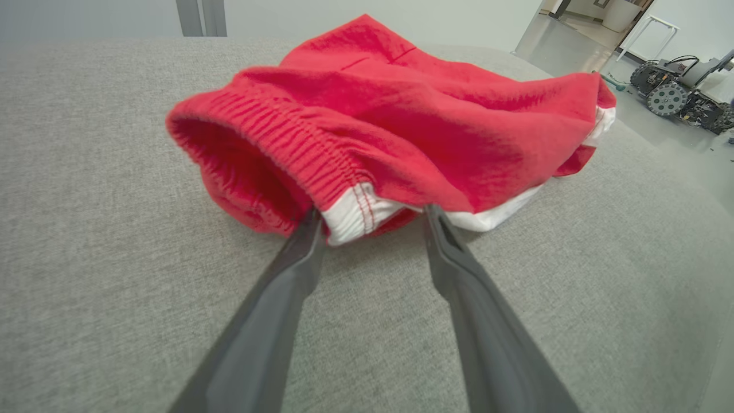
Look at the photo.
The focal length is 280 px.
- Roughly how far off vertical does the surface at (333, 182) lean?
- approximately 56 degrees
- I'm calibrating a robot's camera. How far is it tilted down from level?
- approximately 50 degrees
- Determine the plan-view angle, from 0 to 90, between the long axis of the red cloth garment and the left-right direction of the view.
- approximately 22 degrees
